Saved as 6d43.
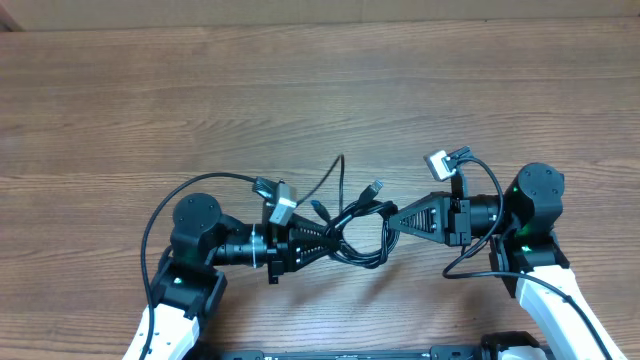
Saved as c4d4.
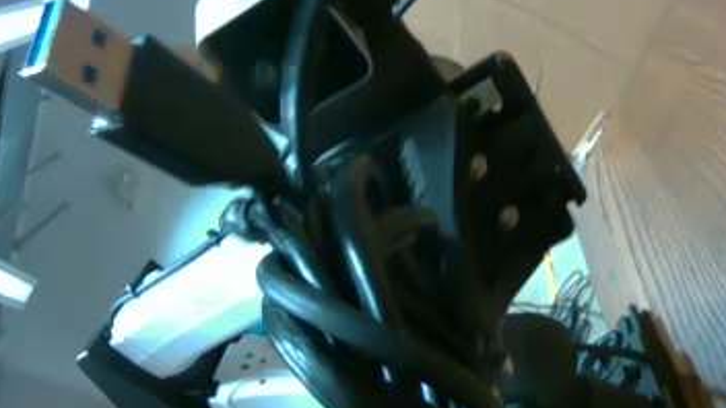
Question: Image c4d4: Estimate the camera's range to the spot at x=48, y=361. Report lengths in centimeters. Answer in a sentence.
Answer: Its depth is about 425 cm.

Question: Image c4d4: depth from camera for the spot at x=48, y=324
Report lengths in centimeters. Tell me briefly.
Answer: Looks like 417 cm.

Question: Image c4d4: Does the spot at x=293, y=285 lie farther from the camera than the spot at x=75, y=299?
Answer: no

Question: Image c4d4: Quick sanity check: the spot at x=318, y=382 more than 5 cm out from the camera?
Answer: yes

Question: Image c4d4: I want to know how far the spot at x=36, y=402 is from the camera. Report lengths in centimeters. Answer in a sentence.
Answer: The depth is 434 cm.

